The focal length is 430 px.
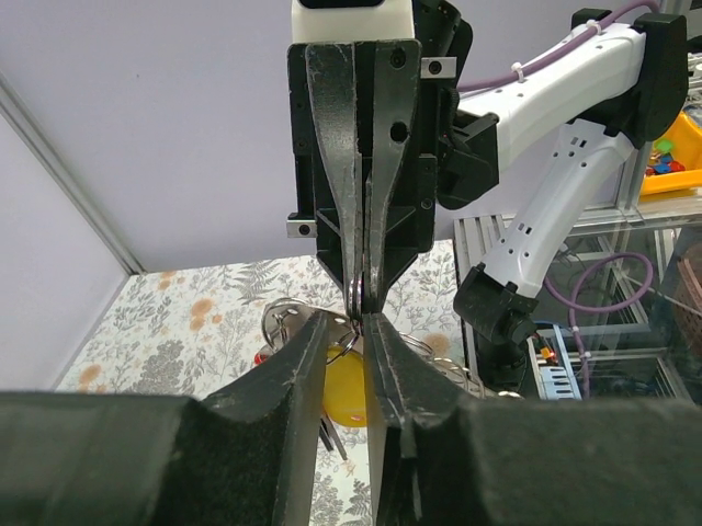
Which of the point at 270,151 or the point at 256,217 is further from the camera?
the point at 256,217

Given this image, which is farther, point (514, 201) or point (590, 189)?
point (514, 201)

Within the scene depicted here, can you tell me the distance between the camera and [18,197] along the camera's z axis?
29.55 inches

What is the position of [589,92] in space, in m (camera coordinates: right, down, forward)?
(0.208, -0.156, 0.372)

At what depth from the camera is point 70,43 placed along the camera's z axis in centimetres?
67.5

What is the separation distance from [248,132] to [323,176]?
60.7 centimetres

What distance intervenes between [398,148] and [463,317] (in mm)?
382

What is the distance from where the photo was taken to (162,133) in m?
0.766

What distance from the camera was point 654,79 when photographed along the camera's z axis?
0.382 meters

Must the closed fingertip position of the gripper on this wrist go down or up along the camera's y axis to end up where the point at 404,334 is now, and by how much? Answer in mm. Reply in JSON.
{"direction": "down", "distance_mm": 82}

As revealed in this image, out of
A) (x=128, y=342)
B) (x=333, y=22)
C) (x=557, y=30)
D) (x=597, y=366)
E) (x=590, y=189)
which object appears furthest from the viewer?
(x=128, y=342)

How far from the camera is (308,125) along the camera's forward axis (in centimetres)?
20.2

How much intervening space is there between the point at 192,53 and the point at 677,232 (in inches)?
33.03

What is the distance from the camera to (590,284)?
25.73 inches

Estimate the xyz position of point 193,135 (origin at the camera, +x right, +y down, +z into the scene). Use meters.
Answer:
(-0.288, -0.240, 0.764)

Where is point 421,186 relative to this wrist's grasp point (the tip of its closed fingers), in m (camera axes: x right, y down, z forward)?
(0.037, -0.059, 0.061)

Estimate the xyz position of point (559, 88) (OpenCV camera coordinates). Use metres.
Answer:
(0.171, -0.150, 0.350)

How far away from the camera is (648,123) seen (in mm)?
411

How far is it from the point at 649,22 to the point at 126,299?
3.098ft

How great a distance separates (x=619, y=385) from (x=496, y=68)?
1.583 feet

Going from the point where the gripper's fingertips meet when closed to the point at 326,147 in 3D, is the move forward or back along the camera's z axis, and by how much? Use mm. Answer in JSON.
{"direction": "forward", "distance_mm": 30}

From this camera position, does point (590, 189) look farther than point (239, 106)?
No

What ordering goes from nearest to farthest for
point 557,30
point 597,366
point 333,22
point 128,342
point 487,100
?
point 333,22 → point 487,100 → point 597,366 → point 557,30 → point 128,342

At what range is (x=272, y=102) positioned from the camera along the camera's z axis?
2.352ft

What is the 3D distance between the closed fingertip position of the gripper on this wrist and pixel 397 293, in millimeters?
585

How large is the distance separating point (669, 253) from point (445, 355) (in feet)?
1.314

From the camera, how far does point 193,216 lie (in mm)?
888
